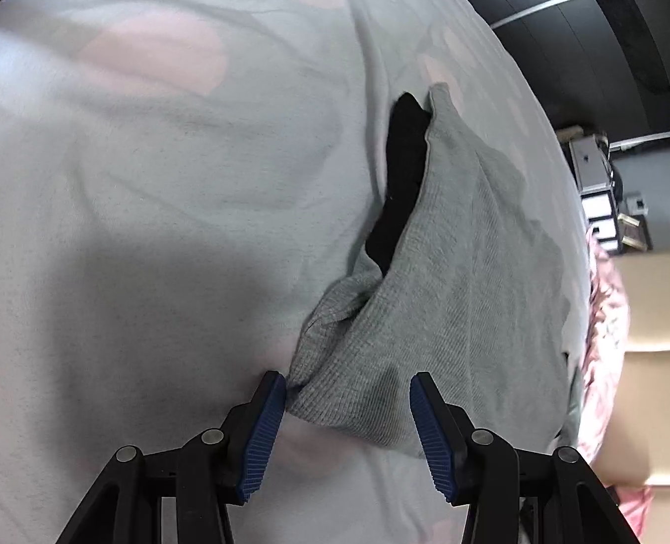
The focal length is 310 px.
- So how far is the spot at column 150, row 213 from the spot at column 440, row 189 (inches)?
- 6.3 in
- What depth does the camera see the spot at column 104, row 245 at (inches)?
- 3.9 in
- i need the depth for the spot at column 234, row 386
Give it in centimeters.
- 11.5 cm
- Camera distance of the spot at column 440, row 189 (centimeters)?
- 17.8 cm
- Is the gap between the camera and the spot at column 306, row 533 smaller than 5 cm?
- No
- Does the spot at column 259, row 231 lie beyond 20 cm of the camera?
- No
